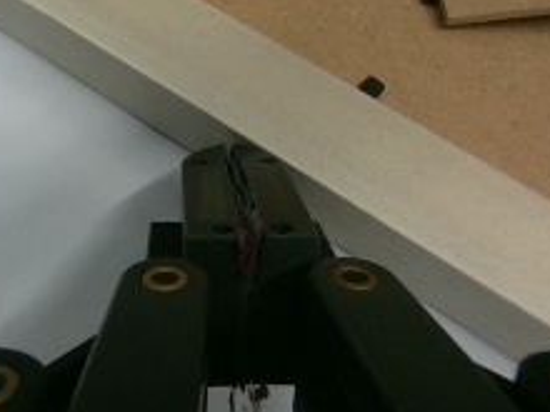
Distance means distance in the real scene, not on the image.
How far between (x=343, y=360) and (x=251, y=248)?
21 millimetres

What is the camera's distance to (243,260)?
0.261ft

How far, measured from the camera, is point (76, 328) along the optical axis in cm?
10.1

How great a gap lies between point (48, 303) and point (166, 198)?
0.031 m

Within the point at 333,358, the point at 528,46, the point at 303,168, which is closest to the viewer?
the point at 333,358

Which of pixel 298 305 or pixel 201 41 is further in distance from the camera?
pixel 201 41

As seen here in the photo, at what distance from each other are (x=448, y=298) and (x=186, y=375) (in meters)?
0.072

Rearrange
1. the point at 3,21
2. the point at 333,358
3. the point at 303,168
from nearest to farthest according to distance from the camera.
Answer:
1. the point at 333,358
2. the point at 303,168
3. the point at 3,21

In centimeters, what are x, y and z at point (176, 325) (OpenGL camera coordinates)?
(-1.2, -1.4, -6.3)

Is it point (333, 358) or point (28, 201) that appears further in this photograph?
point (28, 201)

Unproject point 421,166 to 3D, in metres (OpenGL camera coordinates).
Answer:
(0.026, 0.008, -0.107)

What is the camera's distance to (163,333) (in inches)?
2.44

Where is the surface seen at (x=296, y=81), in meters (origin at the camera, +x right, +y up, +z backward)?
(0.004, 0.026, -0.112)

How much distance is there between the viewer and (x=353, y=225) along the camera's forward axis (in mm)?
105

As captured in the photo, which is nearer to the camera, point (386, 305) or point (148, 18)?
point (386, 305)

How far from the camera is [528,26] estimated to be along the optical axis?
0.537ft

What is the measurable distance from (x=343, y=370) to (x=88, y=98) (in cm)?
8.6

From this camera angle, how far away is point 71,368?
6.5 cm

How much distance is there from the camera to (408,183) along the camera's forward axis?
0.105 meters

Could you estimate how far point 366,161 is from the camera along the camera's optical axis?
105mm

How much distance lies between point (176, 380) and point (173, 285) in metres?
0.017

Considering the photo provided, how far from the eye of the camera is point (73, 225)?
0.355 ft

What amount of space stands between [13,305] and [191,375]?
0.060 metres
